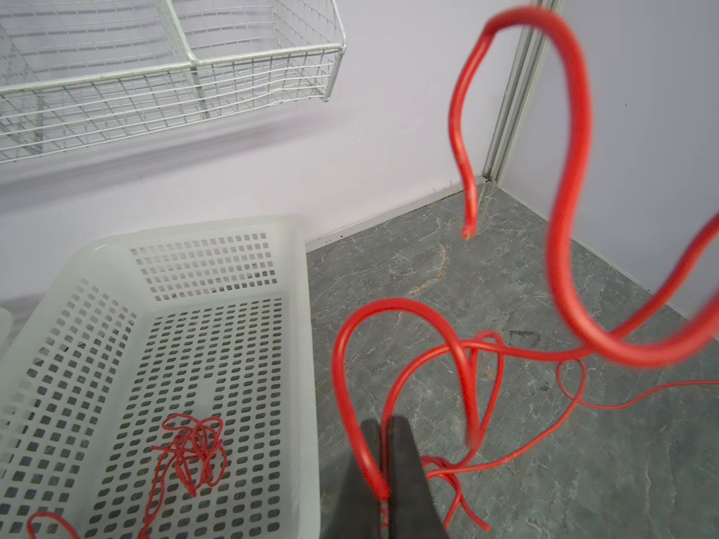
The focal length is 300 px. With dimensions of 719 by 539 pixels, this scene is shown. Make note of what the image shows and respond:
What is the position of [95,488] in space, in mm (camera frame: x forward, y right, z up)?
(310, -252, -197)

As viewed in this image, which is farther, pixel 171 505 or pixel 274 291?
pixel 274 291

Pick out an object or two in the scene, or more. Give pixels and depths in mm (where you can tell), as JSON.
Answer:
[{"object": "white perforated basket", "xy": [310, 373], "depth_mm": 270}, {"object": "grey marble tabletop", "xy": [595, 466], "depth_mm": 302}, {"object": "red cable", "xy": [573, 187]}]

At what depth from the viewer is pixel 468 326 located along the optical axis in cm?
41.4

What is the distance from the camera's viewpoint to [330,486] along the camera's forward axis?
0.304 m

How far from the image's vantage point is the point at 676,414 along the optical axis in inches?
12.95

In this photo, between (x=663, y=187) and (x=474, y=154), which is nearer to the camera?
(x=663, y=187)

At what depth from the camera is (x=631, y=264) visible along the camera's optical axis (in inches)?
19.91

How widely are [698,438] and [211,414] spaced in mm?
540

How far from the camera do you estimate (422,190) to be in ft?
2.055

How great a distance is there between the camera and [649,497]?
28.2 centimetres

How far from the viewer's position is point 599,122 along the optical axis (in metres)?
0.477

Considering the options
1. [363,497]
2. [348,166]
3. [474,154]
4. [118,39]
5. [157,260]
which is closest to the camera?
[363,497]

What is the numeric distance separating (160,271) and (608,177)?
71.0 centimetres

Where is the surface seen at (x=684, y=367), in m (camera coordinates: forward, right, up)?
(0.363, 0.419, -0.118)

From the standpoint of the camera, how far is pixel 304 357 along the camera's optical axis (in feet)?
0.916

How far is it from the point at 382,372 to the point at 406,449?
313 mm

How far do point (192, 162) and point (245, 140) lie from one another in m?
0.070
